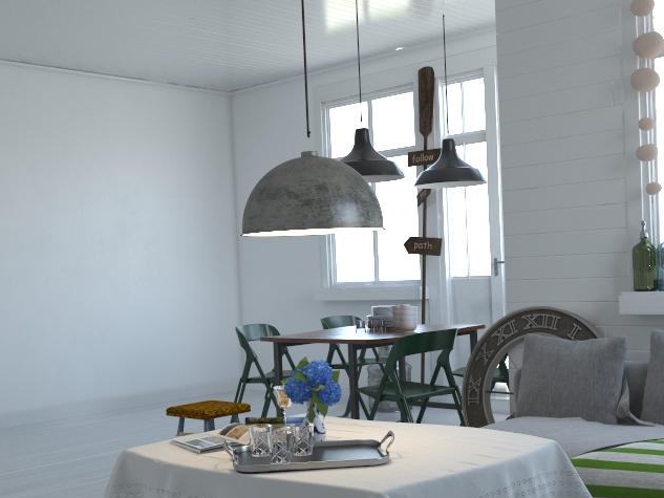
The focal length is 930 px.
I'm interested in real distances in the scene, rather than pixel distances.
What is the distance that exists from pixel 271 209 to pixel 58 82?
6.90 metres

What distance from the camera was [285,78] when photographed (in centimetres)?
1086

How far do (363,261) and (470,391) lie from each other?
4080 millimetres

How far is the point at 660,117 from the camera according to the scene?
5.63 meters

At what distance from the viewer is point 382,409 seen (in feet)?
29.9

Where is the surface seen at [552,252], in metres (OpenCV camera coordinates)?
(1.41, 0.02, 6.03)

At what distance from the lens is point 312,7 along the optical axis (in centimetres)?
808

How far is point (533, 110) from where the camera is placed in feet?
20.1

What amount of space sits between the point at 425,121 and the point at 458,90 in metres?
0.44

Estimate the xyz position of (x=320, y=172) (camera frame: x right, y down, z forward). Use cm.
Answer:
(-5, -30, 363)

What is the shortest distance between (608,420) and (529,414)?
1.57ft

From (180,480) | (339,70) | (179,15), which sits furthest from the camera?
(339,70)

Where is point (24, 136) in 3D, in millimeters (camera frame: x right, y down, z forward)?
(-3132, -1143, 9436)

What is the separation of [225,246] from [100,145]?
2.07 meters

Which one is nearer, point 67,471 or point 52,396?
point 67,471

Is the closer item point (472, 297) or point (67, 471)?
point (67, 471)

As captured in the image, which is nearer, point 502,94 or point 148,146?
point 502,94

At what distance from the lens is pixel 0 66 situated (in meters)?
9.28

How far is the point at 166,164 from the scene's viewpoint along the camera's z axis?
10770 millimetres

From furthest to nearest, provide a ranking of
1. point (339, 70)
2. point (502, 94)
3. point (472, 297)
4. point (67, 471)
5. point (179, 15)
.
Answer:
1. point (339, 70)
2. point (472, 297)
3. point (179, 15)
4. point (67, 471)
5. point (502, 94)

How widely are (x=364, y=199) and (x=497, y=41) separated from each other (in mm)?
3042

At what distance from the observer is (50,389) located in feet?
31.1

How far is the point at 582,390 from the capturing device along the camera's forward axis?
5.15 meters
